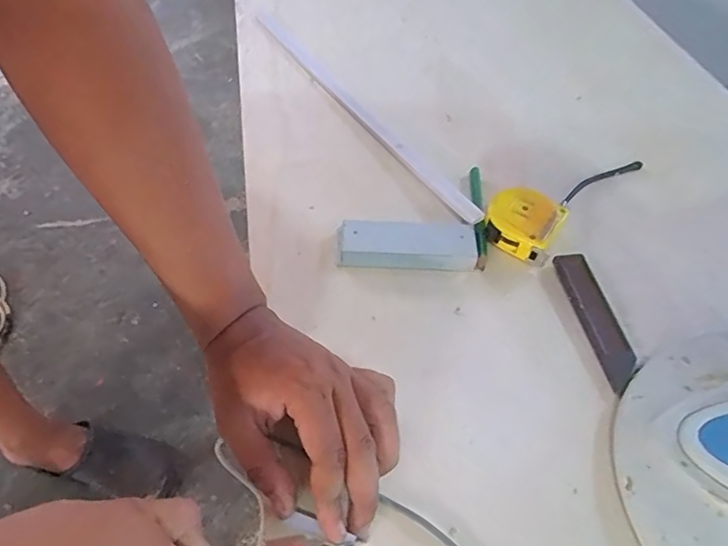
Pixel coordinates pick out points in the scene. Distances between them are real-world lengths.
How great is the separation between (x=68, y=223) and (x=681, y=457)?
4.370ft

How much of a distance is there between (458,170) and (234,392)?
343 mm

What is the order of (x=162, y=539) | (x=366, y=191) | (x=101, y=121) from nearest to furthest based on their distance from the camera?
(x=162, y=539)
(x=101, y=121)
(x=366, y=191)

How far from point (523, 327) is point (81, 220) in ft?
3.875

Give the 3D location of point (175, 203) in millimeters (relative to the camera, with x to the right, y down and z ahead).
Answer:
(-118, -43, 327)

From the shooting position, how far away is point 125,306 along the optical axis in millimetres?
1109

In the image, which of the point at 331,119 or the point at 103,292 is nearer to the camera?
the point at 331,119

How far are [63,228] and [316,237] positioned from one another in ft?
3.402

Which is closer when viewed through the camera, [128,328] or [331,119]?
[331,119]

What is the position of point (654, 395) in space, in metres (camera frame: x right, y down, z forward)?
(0.208, 0.087, 0.373)

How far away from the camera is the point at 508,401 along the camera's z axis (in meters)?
0.389

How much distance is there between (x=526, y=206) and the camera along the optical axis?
47.6 centimetres

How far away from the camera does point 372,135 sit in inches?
22.92

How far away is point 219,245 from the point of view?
13.69 inches

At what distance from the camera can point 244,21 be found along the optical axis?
74.6 cm

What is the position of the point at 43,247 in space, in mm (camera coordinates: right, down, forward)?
(-756, -59, 1238)

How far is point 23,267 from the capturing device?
1197 mm

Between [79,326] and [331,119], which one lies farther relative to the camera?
[79,326]

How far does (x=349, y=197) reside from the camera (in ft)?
1.692

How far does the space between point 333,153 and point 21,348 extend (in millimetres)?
855

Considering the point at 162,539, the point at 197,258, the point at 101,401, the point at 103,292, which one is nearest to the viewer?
the point at 162,539

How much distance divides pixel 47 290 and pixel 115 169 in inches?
39.53

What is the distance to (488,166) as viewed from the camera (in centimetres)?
56.0
